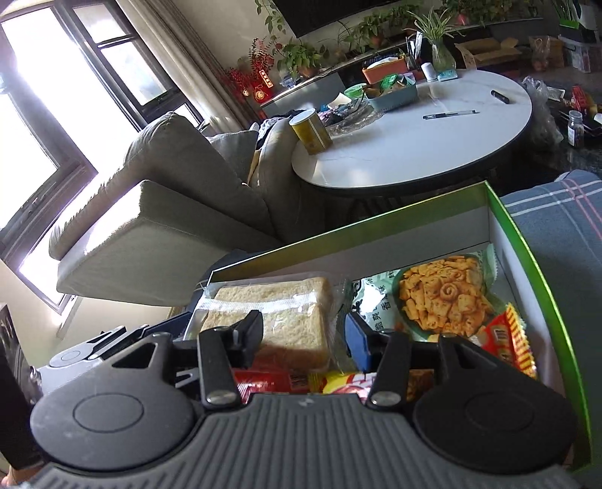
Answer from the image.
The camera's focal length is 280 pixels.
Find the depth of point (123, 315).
99.8 cm

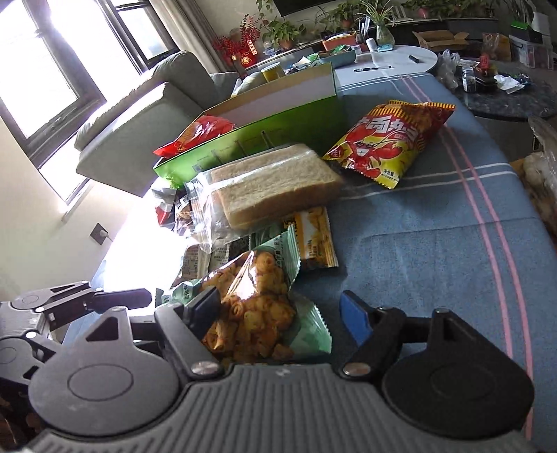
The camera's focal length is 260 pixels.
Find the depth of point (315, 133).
26.7 cm

